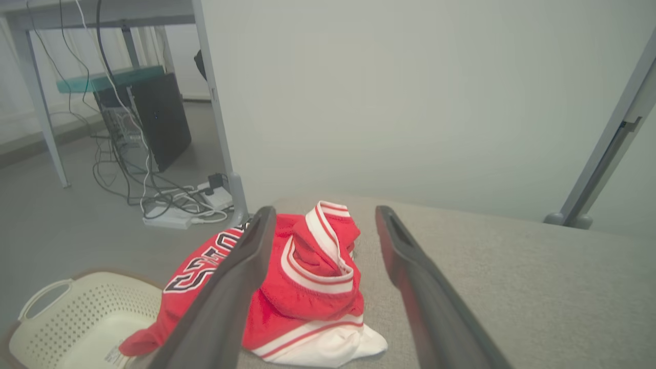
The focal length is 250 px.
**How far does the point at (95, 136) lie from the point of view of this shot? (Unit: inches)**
It's 75.2 inches away.

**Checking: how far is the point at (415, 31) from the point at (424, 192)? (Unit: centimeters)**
They're about 40.2 centimeters apart.

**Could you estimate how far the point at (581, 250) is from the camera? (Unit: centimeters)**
That's 34.4 centimeters.

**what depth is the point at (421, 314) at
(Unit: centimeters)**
Around 6.5 centimeters.

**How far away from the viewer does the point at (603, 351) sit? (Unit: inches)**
That's 8.5 inches.

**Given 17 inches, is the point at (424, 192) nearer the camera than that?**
No.

